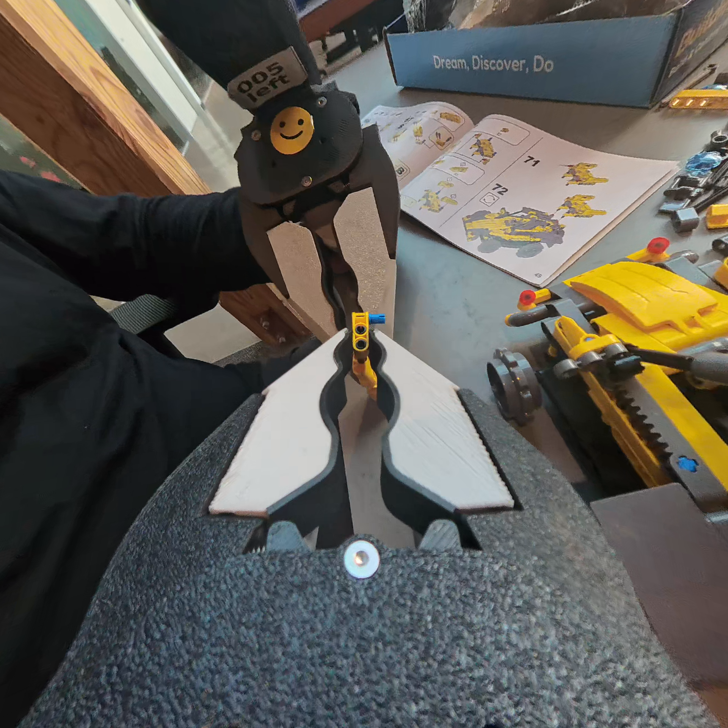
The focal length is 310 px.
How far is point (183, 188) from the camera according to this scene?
77.0 centimetres

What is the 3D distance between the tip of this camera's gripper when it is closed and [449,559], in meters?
0.113

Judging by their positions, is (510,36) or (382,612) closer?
(382,612)

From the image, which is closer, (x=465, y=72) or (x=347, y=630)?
(x=347, y=630)

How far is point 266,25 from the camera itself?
119 millimetres

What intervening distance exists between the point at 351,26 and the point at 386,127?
15.41 inches

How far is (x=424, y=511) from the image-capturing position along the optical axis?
6.8 cm

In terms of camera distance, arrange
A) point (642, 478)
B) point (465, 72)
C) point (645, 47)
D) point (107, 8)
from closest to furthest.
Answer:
point (642, 478) → point (645, 47) → point (465, 72) → point (107, 8)

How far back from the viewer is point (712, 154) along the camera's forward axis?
19.2cm

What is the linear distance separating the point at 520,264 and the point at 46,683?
392mm

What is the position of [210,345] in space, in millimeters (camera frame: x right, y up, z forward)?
(-741, 89, 1476)

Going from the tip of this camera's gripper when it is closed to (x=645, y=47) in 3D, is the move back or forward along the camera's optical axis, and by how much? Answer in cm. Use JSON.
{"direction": "forward", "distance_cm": 6.2}

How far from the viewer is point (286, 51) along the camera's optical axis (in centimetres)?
13.5

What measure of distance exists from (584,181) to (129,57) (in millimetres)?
4831

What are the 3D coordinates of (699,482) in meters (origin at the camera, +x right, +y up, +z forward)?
(0.098, -0.035, 0.090)

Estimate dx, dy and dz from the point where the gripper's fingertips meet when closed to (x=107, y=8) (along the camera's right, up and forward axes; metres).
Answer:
(-2.545, 3.510, 2.879)

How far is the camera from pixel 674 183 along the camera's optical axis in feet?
0.635

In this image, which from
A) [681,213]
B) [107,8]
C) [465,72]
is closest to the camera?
[681,213]

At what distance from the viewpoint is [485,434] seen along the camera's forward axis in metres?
0.082

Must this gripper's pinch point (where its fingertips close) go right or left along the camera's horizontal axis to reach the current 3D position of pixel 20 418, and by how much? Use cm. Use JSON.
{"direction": "left", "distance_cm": 22.5}

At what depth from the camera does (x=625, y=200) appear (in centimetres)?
20.5

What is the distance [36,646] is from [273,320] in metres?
1.028

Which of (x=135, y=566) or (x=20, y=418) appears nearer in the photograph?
(x=135, y=566)

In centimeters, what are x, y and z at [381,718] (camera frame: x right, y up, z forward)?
(0.2, -4.3, 3.7)

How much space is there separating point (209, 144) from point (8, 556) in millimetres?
4121

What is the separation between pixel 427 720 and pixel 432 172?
33.3cm

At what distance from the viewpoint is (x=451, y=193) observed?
0.861ft
